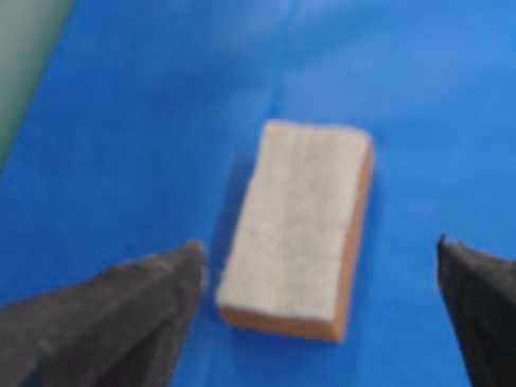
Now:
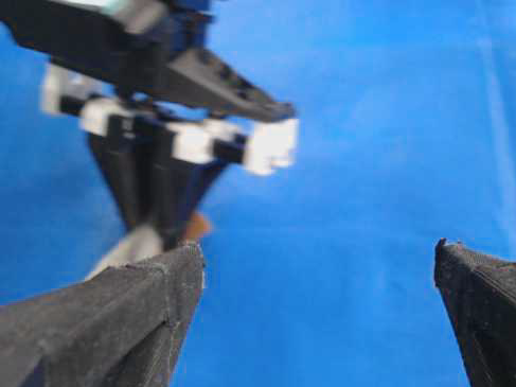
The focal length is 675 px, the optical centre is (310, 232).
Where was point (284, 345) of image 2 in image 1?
hidden
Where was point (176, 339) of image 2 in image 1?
on the gripper
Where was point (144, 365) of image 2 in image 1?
on the gripper
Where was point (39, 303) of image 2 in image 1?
on the gripper
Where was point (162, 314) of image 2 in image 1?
on the gripper
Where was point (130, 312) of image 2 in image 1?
on the gripper
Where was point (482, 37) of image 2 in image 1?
out of view
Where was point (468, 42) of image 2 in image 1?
out of view
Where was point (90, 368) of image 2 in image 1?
on the gripper
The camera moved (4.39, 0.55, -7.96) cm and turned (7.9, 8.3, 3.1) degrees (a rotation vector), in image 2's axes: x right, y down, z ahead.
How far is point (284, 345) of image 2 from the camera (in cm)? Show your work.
In image 1: hidden, so can't triangulate
Estimated depth ≈ 39.7 cm
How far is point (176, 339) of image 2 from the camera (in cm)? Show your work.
In image 1: it moves with the camera, so can't triangulate
Estimated depth ≈ 14.8 cm
